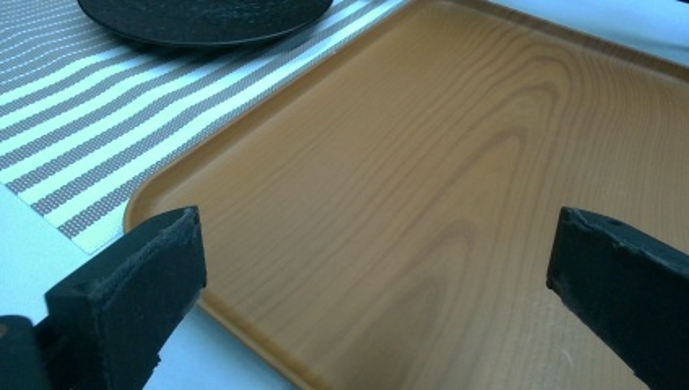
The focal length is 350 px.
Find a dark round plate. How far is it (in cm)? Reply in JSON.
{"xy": [197, 23], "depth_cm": 28.7}
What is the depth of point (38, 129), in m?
0.212
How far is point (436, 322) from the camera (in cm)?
15.3
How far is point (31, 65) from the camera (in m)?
0.247
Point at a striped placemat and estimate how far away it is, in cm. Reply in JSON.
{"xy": [112, 101], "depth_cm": 23.2}
